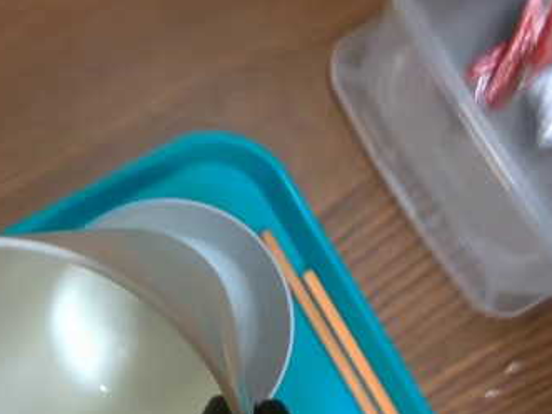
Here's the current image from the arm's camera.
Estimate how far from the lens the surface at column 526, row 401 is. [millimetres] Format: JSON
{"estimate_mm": 317}
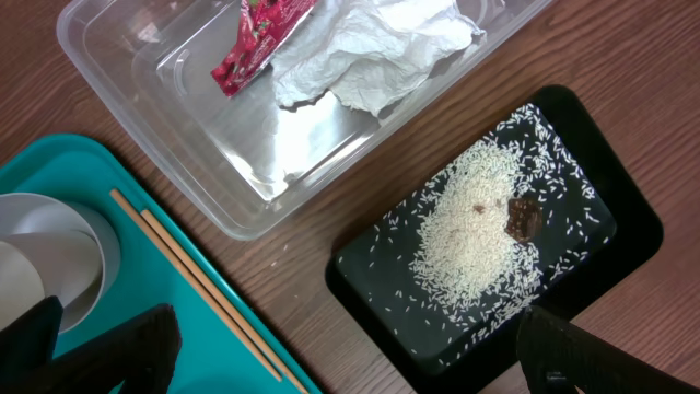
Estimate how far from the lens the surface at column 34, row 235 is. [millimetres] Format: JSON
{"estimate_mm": 262}
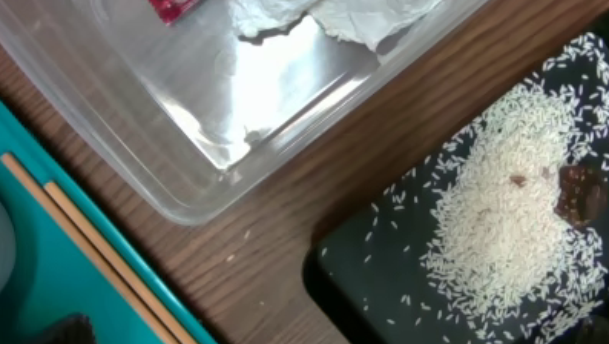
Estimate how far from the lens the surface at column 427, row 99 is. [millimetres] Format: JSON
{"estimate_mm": 336}
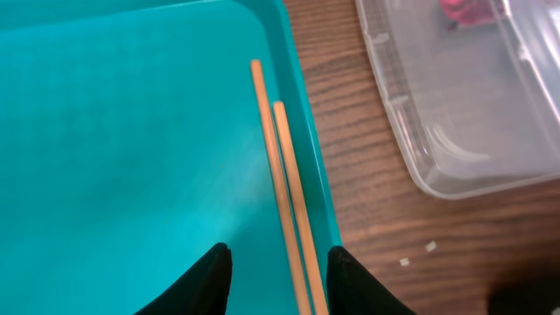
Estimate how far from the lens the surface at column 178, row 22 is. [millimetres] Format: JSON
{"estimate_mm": 199}
